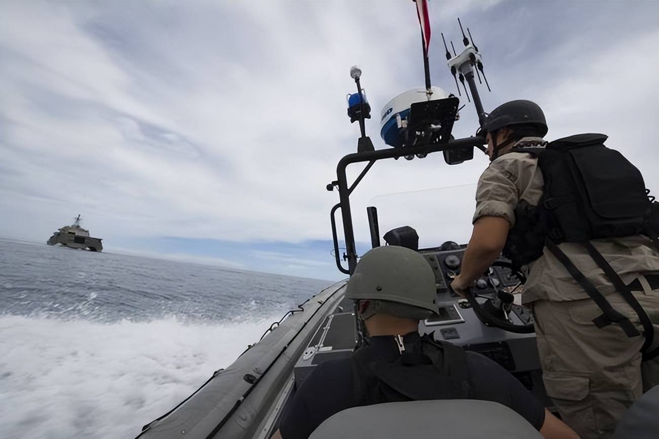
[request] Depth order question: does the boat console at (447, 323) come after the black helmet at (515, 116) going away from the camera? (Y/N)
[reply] Y.
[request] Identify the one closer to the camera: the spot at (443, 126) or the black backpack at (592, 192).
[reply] The black backpack at (592, 192).
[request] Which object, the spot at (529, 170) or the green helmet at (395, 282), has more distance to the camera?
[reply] The spot at (529, 170).
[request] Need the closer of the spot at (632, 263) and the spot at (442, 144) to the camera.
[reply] The spot at (632, 263).
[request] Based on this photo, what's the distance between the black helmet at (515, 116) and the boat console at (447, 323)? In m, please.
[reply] 0.94 m.
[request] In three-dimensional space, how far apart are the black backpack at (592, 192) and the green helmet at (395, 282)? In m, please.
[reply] 0.71 m.
